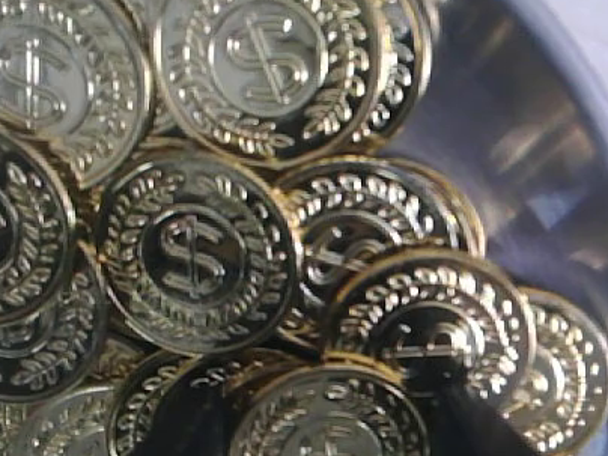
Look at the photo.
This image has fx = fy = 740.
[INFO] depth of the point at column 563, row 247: 5 inches
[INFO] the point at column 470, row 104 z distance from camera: 4 inches
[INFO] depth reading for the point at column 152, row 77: 4 inches
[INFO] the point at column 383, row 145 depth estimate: 4 inches
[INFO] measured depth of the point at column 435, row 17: 4 inches
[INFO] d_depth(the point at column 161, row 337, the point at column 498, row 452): 1 inch
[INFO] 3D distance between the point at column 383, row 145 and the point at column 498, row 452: 2 inches
